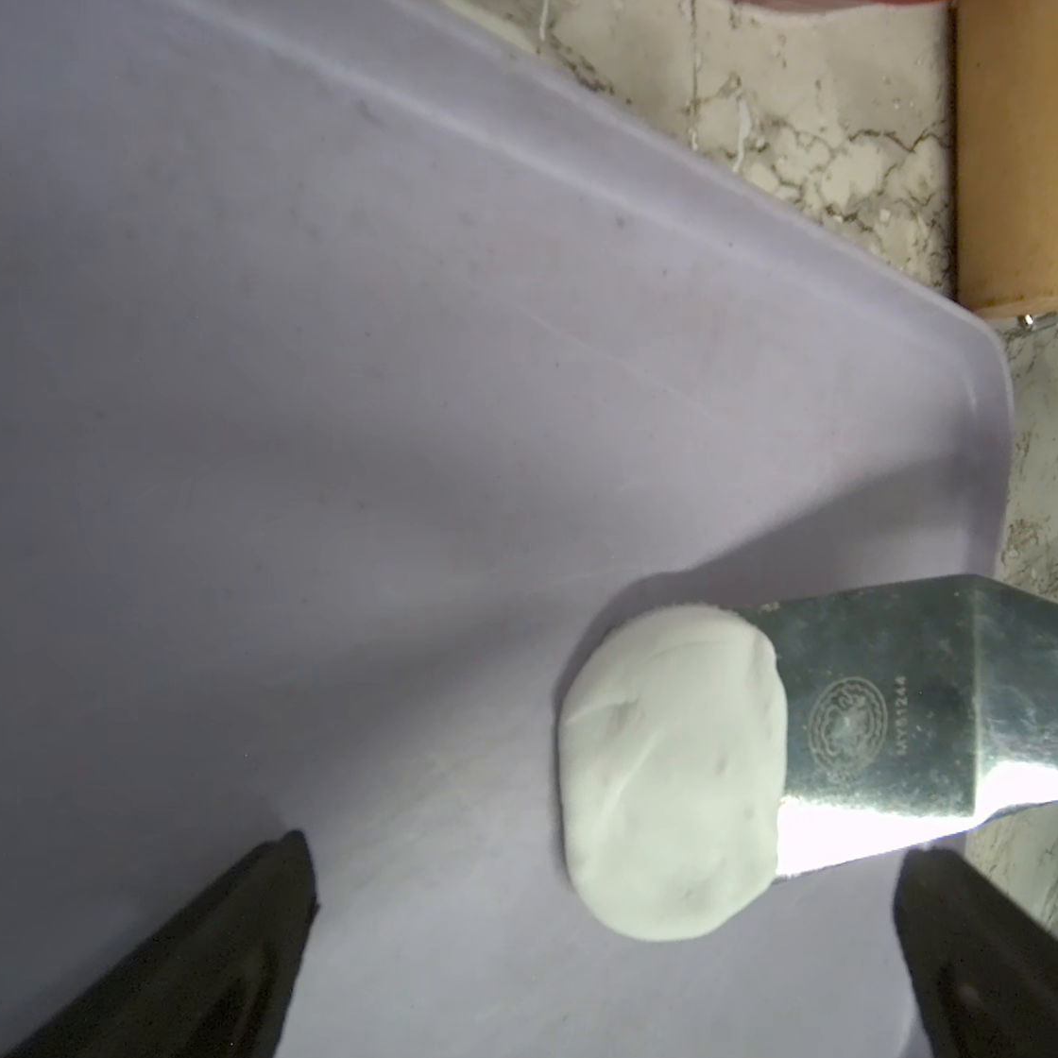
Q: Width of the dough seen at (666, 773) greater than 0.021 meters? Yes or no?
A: yes
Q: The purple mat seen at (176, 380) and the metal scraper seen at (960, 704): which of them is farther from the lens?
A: metal scraper
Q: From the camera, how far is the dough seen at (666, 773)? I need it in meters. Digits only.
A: 0.126
